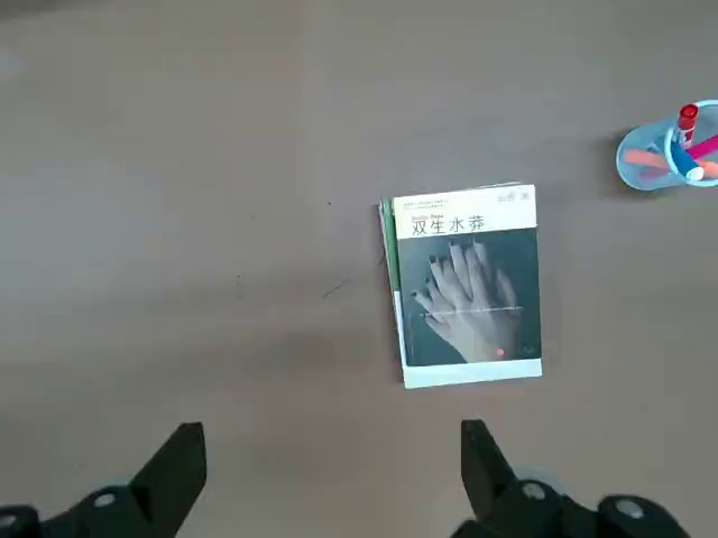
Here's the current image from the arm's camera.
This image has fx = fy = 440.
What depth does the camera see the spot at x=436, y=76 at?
55.2 centimetres.

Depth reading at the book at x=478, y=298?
52.6 centimetres.

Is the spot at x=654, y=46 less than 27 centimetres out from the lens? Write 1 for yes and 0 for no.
0

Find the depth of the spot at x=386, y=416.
59.7 centimetres.

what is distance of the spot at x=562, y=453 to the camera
59.4 centimetres.

